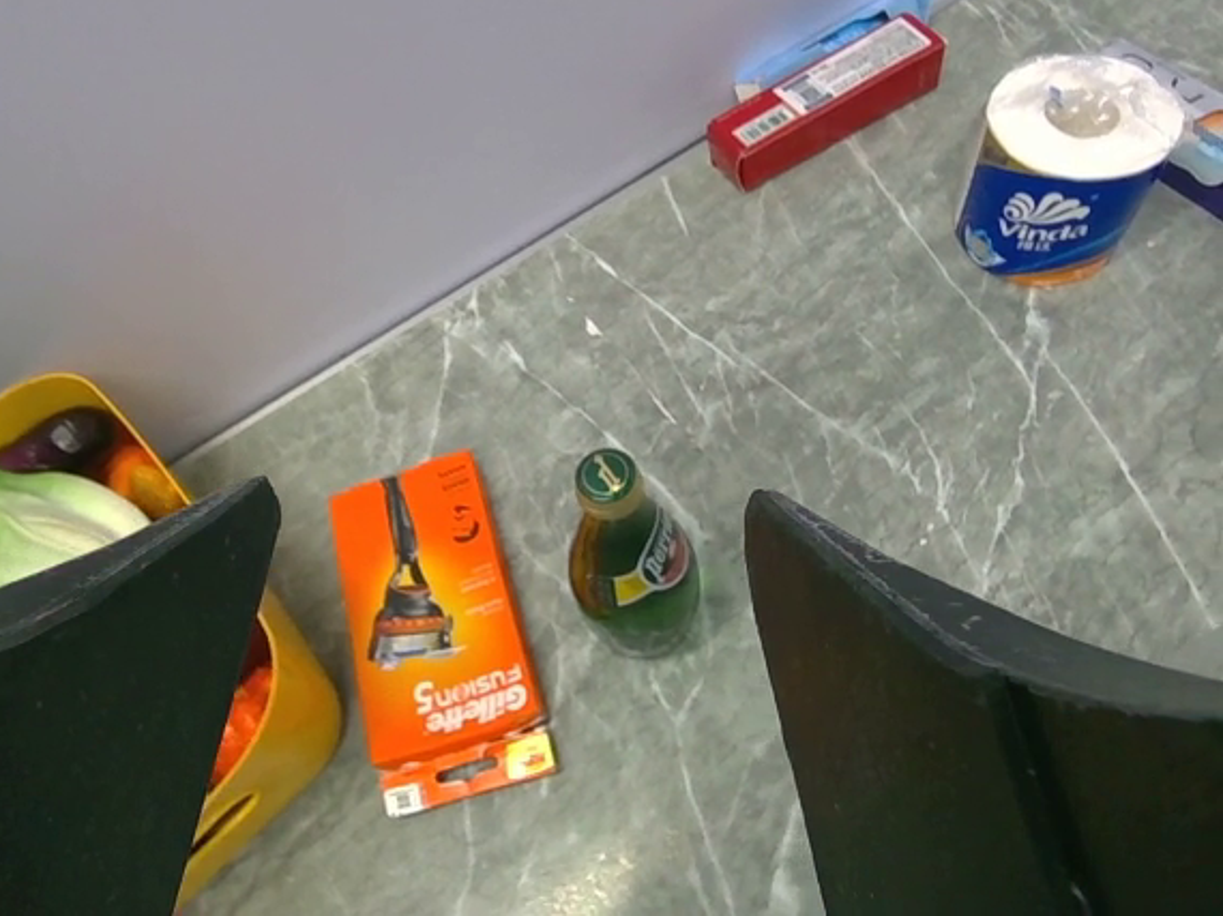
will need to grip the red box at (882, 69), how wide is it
I'd say 59 mm.

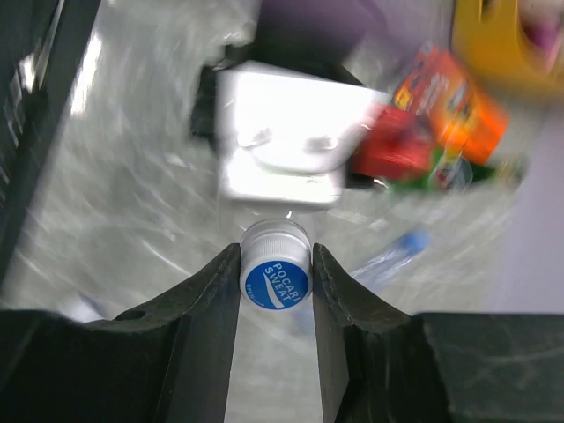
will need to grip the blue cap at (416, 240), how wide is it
I'd say 39 mm.

